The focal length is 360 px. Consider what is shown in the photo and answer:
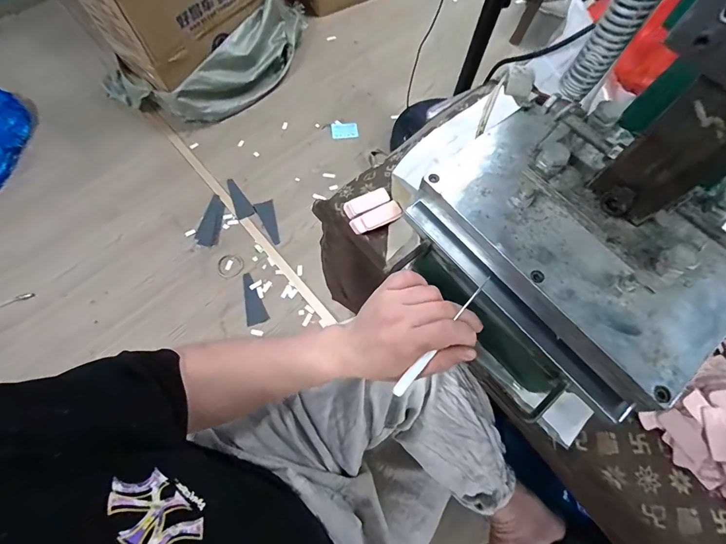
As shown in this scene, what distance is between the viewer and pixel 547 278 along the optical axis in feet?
1.063

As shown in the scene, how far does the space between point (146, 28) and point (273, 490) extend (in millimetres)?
1343

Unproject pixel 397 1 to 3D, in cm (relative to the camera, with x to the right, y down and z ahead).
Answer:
(15.7, -121.8, 163.7)

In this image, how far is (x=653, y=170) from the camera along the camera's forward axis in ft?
0.826

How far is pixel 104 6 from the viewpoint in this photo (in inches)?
43.69

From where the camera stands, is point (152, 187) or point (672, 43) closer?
point (672, 43)

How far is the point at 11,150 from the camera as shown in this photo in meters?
1.339

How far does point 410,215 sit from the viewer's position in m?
0.399

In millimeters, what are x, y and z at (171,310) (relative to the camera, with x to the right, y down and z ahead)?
(-617, 123, 1170)

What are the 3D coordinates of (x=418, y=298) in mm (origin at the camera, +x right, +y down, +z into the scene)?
(52, 24, 341)

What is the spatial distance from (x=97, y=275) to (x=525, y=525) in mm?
1375

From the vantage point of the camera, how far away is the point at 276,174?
1.415 m

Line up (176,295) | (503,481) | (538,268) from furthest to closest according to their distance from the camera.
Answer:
(176,295) → (503,481) → (538,268)

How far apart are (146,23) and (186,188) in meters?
0.505

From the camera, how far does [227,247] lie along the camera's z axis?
127.9 cm

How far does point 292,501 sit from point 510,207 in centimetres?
49.1

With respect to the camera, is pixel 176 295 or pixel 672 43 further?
pixel 176 295

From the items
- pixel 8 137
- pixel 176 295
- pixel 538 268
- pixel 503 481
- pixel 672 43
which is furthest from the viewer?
pixel 8 137

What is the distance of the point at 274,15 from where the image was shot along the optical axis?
1.413m

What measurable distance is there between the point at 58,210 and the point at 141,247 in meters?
0.327

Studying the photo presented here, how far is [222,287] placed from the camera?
122.1 centimetres

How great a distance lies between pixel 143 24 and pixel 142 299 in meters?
0.851

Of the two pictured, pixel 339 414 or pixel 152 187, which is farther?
pixel 152 187
